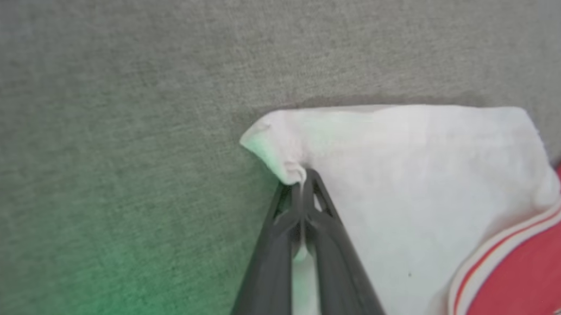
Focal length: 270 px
camera range to point (123, 27): 9.6 centimeters
camera range to point (1, 155): 9.1 centimeters
point (138, 135) depth estimate: 10.0 centimeters
direct distance point (317, 132)–point (41, 222): 10.3 centimeters
point (41, 222) depth estimate: 9.6 centimeters
camera depth of point (37, 206): 9.5 centimeters
point (317, 132) depth (from camera): 11.4 centimeters
